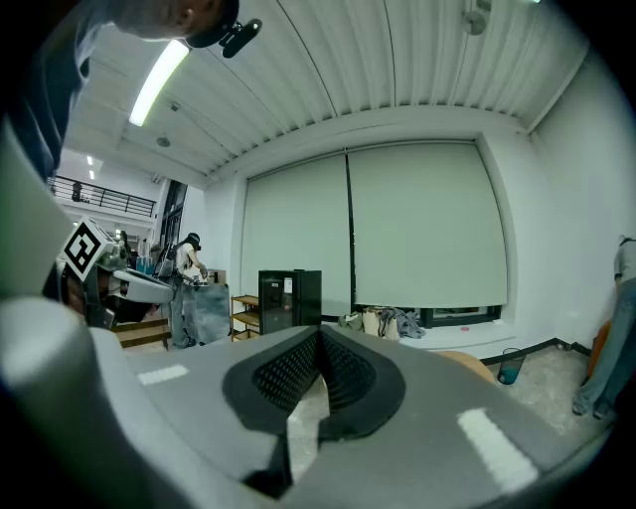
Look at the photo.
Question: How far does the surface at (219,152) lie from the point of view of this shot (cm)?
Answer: 205.5 cm

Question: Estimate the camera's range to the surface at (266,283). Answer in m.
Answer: 1.123 m

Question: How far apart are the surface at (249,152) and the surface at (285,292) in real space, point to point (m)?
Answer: 2.388 m

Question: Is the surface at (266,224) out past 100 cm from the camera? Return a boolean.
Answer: True

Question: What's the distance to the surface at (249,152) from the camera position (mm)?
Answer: 2102 mm

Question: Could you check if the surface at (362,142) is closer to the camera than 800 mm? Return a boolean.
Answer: False

